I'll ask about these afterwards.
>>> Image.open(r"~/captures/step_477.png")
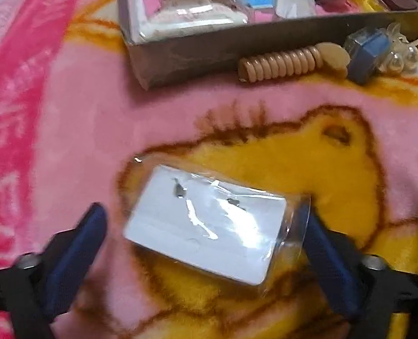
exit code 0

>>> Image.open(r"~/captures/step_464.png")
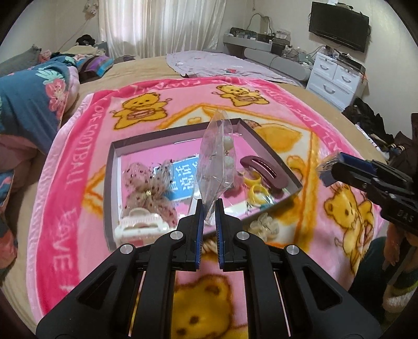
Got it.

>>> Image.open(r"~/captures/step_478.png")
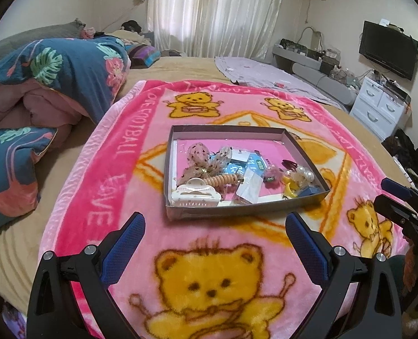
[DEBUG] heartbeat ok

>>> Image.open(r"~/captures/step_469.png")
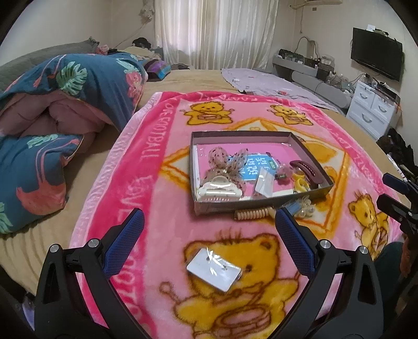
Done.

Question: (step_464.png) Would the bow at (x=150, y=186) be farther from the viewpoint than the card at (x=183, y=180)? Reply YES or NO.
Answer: NO

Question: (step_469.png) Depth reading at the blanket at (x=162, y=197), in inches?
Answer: 11.8 inches

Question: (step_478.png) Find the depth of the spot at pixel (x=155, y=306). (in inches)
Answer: 6.2 inches

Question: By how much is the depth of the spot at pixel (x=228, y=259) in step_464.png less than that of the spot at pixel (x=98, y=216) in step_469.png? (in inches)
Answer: 7.1 inches

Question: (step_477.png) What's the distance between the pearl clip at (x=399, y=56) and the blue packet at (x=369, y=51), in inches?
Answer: 1.9 inches

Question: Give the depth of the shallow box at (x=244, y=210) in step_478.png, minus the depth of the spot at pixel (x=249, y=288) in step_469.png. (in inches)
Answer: 3.3 inches

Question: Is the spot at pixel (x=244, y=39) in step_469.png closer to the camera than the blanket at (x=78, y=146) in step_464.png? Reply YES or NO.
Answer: NO

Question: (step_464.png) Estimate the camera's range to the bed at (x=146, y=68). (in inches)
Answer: 35.6 inches

